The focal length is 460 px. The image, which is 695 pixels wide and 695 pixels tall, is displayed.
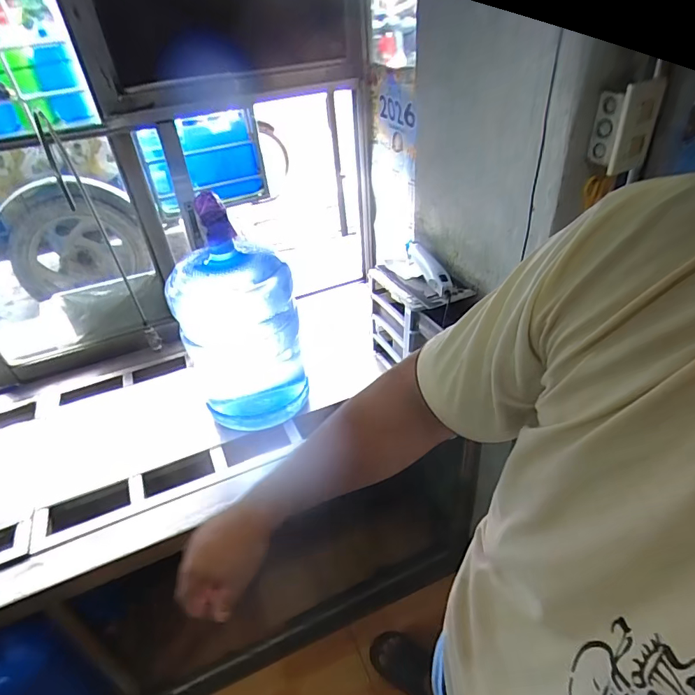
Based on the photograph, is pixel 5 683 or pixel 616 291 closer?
pixel 616 291

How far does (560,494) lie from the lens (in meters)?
0.279

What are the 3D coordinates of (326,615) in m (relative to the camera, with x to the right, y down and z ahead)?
(-0.064, 0.838, 1.439)

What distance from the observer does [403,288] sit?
3.578ft

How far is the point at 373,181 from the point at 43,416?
1180mm

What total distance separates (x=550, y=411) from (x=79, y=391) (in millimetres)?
1348

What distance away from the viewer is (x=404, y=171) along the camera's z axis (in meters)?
1.338

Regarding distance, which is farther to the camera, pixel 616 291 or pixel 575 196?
pixel 575 196

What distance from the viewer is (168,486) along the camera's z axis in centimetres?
101.1

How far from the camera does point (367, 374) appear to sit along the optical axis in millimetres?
1963

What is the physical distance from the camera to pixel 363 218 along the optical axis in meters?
1.636

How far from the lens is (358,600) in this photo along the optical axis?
4.829 feet

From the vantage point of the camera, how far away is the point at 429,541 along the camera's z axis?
1.554 meters

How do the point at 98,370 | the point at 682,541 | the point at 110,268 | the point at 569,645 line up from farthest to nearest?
the point at 110,268 → the point at 98,370 → the point at 569,645 → the point at 682,541

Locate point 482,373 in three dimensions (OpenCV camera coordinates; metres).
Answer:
(0.107, 0.021, 0.366)

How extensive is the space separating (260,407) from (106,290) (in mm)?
660

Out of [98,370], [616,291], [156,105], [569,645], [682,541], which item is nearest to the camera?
[682,541]

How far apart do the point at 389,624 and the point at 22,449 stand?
3.792 ft

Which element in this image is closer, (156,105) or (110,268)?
(156,105)

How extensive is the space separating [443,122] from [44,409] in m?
1.240

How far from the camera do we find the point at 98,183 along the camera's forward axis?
235.4 centimetres

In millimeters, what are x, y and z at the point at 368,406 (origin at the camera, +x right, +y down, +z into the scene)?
(21, 60, 466)

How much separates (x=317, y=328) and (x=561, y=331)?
1549mm
